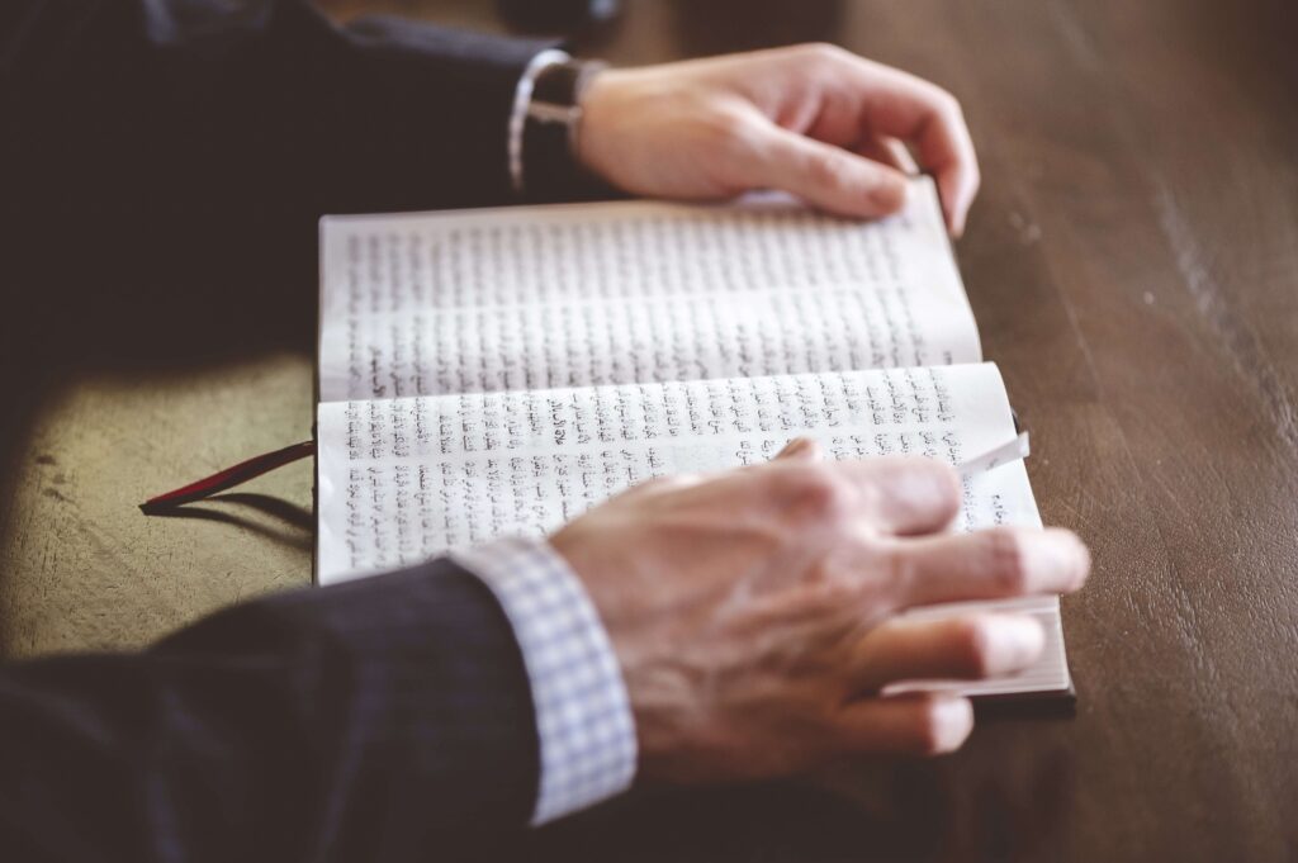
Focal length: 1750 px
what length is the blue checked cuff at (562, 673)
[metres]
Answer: approx. 0.081 m
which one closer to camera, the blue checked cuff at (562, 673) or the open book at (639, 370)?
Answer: the blue checked cuff
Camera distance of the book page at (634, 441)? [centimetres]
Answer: approx. 61.1 cm
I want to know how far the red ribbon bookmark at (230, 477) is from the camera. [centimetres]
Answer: approx. 62.6 cm
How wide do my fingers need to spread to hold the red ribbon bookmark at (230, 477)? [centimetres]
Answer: approx. 0.7 cm
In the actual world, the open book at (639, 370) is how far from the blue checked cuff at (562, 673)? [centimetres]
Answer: approx. 16.4 cm
